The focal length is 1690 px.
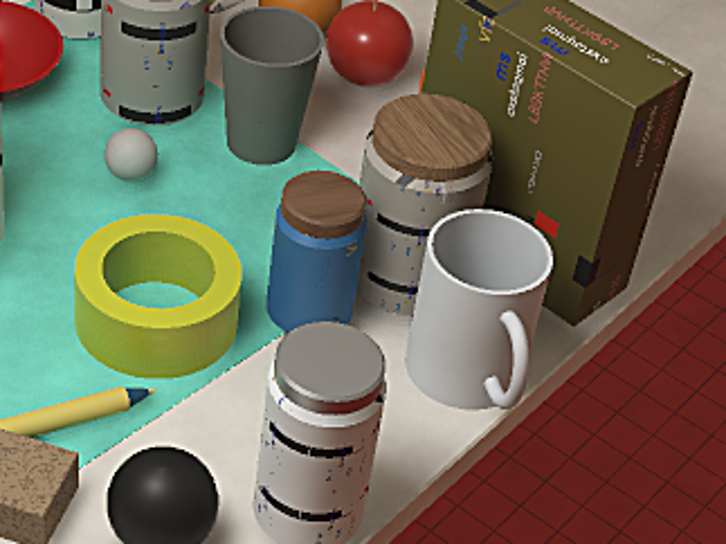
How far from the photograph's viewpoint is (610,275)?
47.36 inches

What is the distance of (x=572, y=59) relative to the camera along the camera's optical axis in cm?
110.6

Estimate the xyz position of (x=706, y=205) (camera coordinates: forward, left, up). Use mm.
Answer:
(1326, -266, 51)

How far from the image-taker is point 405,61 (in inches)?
53.74

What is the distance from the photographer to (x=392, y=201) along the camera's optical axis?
3.687ft

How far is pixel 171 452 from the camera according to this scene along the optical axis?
39.04 inches

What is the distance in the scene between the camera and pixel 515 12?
113.9 centimetres

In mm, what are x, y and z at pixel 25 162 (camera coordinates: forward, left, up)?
(1266, 254, 82)

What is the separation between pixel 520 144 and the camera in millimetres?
1161

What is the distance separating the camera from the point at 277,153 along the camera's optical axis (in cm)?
129.2

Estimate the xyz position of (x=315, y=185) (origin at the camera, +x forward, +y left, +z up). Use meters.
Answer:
(1.117, 0.031, 0.057)

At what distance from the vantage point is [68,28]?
1372 mm
